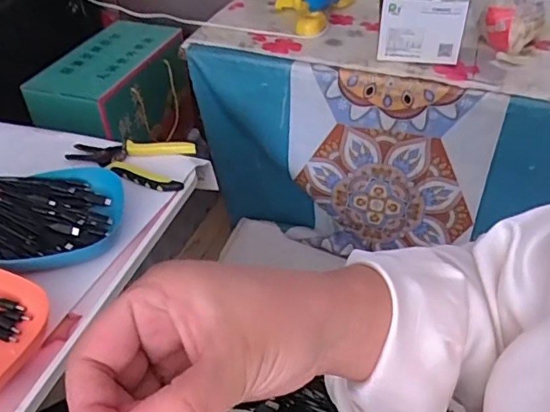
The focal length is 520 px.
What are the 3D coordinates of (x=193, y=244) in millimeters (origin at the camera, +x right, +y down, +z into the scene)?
(-198, 94, 1268)

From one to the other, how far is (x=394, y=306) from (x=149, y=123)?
83.8 centimetres

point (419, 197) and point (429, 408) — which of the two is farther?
point (419, 197)

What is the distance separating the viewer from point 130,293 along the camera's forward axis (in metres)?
0.211

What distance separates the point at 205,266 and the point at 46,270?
1.034ft

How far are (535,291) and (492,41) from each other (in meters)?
0.611

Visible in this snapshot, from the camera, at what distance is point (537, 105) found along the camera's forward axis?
71.2 cm

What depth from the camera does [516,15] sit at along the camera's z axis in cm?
79.1

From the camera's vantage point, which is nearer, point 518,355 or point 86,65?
point 518,355

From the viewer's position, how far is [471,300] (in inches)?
12.17

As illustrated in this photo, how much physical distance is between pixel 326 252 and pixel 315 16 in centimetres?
43.5

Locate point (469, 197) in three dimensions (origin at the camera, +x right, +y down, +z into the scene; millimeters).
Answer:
(309, -14, 825)

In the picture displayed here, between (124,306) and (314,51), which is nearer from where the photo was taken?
(124,306)

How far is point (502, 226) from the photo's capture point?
34.0 centimetres

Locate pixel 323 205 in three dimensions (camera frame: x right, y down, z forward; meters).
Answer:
(0.087, -0.002, 0.929)

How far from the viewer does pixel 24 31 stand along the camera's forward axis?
42.58 inches

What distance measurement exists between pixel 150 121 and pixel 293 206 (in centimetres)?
33.0

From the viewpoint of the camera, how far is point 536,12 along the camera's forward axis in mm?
807

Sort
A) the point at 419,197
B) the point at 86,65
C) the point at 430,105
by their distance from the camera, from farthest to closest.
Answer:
the point at 86,65 > the point at 419,197 > the point at 430,105

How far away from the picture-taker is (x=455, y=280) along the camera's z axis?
11.85 inches

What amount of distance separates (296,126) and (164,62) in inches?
13.06

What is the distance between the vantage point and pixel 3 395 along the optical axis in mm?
398

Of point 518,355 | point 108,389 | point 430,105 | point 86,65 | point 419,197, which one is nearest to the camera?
point 108,389
